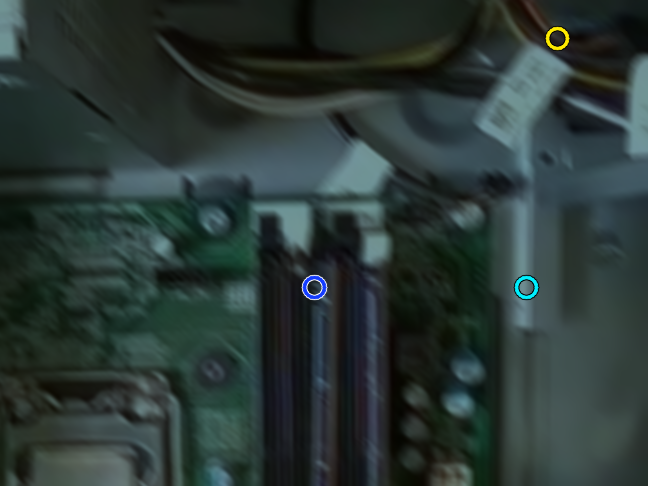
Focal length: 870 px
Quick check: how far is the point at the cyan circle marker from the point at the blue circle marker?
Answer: About 6.4 cm.
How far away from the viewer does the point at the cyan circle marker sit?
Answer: I'd say 25.9 cm.
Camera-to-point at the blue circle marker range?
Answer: Maybe 24.6 cm.
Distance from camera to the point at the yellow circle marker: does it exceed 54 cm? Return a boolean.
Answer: false
